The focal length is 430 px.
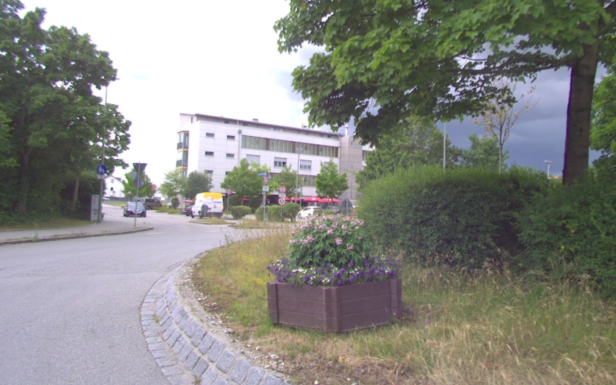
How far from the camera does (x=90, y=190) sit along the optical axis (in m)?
28.9

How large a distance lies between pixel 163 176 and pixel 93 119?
47.3m

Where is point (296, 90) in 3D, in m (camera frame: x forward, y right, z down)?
(5.59, -0.14, -1.29)

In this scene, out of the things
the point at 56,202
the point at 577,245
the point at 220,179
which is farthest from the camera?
the point at 220,179

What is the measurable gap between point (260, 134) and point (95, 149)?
47485 mm

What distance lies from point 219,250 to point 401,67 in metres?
9.39

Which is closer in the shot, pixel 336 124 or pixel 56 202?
pixel 336 124

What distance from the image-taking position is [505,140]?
12.3 meters

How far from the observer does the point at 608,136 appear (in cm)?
1214

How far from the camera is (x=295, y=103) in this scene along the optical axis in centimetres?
588

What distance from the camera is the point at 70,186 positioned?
94.1 ft

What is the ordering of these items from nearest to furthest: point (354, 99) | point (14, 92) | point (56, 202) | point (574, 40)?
point (574, 40), point (354, 99), point (14, 92), point (56, 202)

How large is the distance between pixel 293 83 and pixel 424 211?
2.52 m

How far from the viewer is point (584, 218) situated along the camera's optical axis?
4.71 metres

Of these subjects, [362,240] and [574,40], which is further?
[362,240]

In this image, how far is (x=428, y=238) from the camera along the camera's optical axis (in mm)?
6037

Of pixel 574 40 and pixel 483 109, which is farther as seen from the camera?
pixel 483 109

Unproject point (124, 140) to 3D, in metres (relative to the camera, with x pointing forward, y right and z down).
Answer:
(28.04, -11.61, -3.21)

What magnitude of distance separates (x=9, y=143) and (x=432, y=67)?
19904 mm

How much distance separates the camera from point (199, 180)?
58.6m

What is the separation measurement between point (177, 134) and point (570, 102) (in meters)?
70.9

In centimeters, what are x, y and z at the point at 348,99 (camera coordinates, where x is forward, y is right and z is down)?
(541, 52, -114)

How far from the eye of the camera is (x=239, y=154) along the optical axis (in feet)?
231
